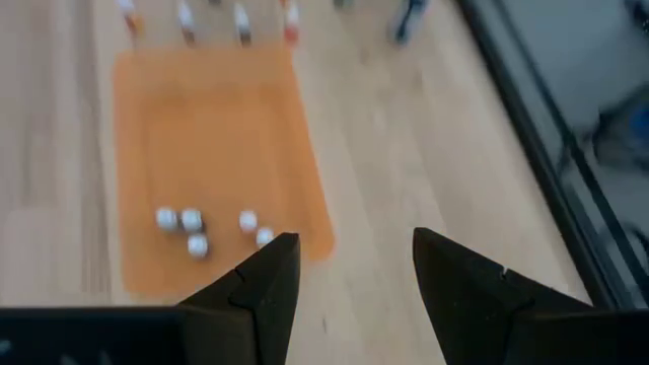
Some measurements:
Where in the image do you see the tray, and how far from the camera (in centimetres)?
(214, 152), 40 cm
Taking 20 cm as the threshold, is the spot at (188, 181) beyond it from the camera? True or false?
True.
